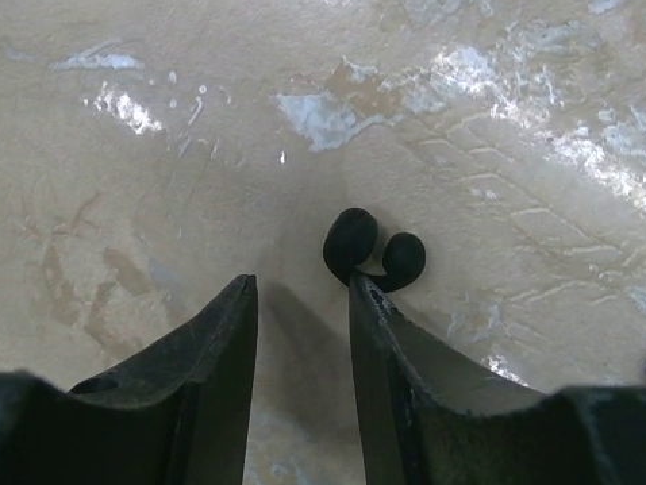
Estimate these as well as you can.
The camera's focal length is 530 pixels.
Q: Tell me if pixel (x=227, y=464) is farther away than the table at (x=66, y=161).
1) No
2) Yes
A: 1)
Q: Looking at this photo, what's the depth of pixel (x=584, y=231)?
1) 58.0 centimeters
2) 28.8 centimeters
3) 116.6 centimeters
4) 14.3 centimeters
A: 4)
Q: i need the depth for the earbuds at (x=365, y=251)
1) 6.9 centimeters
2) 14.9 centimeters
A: 2)
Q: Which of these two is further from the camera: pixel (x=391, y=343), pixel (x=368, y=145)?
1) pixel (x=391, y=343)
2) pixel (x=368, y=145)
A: 2)
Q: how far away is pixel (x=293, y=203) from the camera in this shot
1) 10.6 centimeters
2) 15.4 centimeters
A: 2)
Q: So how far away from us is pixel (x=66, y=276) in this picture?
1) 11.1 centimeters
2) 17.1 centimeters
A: 2)
